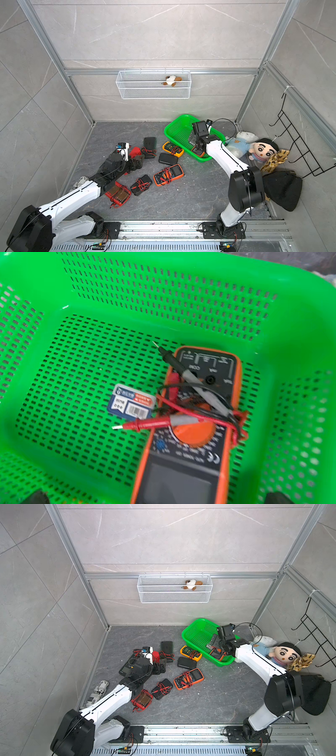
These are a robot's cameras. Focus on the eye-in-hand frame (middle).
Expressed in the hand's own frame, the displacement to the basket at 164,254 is 0.1 cm right, 8.6 cm up and 17.6 cm forward.
